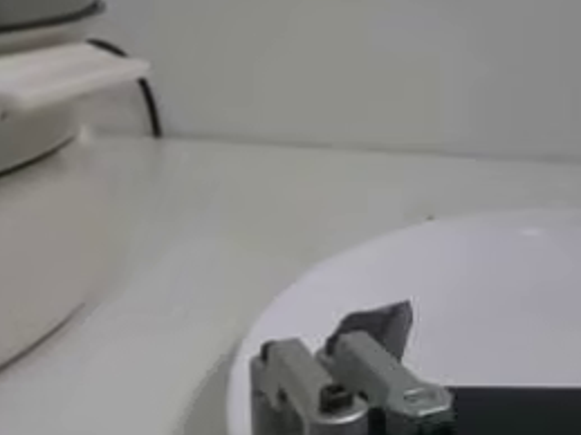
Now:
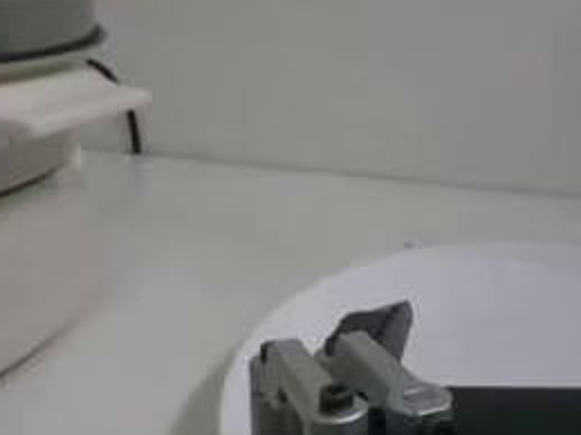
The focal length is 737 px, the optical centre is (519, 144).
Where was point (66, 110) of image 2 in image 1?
[58, 82]
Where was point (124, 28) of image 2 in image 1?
[128, 3]
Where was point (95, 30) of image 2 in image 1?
[93, 3]
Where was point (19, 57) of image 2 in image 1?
[8, 28]
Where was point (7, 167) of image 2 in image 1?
[5, 144]
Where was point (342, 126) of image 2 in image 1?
[361, 101]
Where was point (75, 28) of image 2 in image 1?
out of view
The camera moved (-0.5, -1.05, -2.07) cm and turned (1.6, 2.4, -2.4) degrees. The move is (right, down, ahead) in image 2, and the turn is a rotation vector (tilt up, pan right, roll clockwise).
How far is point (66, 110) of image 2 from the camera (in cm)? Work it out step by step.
Match in image 1: (58, 82)
Lens distortion: small
With the camera's turn undone = (58, 82) rotated by (-1.6, -2.4, 2.4) degrees = (18, 81)
Shift in x = 18 - 66 = -48 px
Pixels from centre = 18 - 519 = -501 px
Depth = (focal length * move right - pixels from centre * move ahead) / shift = (737 * (-0.5) - (-501) * (-2.07)) / (-48) = (-368.5 - 1037.07) / (-48) = -1405.57 / (-48) = 29.3 cm
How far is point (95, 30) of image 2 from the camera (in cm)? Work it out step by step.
Match in image 1: (93, 3)
Lens distortion: small
With the camera's turn undone = (93, 3) rotated by (-1.6, -2.4, 2.4) degrees = (59, 2)
Shift in x = 59 - 95 = -36 px
Pixels from centre = 59 - 519 = -460 px
Depth = (focal length * move right - pixels from centre * move ahead) / shift = (737 * (-0.5) - (-460) * (-2.07)) / (-36) = (-368.5 - 952.2) / (-36) = -1320.7 / (-36) = 36.7 cm
